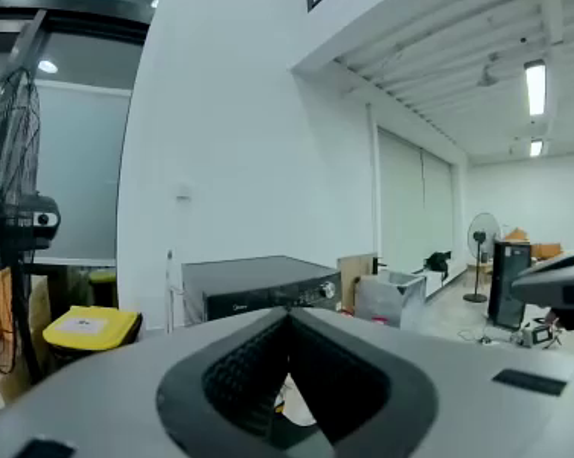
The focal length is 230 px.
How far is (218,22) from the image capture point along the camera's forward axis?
1285mm

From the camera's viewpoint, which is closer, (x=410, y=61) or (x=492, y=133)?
(x=410, y=61)

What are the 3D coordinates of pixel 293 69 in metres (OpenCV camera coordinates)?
(0.056, -1.374, 1.693)

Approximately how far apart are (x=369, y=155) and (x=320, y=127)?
2.570 ft

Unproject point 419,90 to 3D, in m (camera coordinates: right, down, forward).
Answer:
(1.660, -1.665, 2.291)

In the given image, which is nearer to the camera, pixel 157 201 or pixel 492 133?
pixel 157 201

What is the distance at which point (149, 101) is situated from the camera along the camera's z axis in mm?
1118

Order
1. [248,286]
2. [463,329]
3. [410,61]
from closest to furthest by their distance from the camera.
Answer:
[248,286] → [410,61] → [463,329]

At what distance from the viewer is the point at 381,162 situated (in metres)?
2.807

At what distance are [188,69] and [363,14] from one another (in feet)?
3.983

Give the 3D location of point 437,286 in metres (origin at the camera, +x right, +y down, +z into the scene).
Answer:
(2.650, 1.088, 3.679)

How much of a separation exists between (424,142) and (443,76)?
158.6 cm

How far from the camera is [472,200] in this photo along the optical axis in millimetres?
4751

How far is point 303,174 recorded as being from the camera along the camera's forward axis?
6.027 ft

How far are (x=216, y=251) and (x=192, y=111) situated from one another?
91.7cm

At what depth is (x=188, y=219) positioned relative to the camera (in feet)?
4.351

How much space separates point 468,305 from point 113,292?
446.1 centimetres

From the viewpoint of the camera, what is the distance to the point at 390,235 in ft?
9.729

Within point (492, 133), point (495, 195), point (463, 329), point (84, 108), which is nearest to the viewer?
point (84, 108)

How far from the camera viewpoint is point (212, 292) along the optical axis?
70.5 centimetres

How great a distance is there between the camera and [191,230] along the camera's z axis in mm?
1341

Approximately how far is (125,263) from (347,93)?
94.54 inches

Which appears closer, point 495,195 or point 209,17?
point 209,17
